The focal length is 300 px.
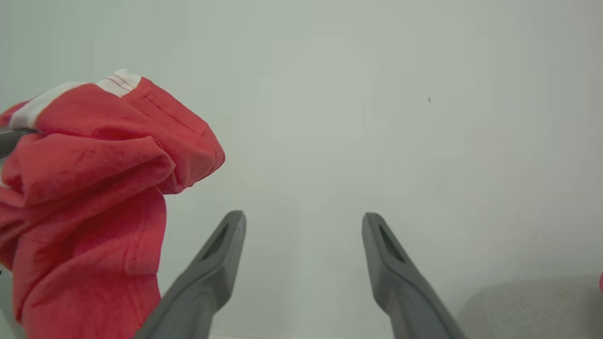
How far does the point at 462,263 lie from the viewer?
1.788 feet

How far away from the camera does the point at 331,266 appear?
621 mm

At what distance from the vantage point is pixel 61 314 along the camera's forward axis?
0.509 feet

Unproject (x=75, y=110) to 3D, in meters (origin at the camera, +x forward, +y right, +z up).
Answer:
(0.172, -0.128, 0.033)

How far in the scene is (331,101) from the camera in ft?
1.815

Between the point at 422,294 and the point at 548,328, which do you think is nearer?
the point at 422,294

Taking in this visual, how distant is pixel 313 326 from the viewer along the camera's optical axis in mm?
667

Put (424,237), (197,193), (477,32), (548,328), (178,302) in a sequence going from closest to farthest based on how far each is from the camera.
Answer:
(178,302), (548,328), (477,32), (424,237), (197,193)

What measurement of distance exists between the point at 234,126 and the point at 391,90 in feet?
1.001

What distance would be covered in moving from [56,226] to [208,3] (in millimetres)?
540

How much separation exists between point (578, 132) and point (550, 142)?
1.60 inches

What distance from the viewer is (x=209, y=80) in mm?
609

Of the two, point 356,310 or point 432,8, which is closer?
point 432,8

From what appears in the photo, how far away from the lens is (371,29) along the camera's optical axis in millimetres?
512

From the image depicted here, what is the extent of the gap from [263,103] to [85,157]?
1.481ft

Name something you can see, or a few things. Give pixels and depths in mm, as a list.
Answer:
- hanging garment (89, 215): 163 mm

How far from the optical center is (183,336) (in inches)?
2.48

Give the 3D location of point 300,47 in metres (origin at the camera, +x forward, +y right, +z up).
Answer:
(0.549, -0.003, 0.213)
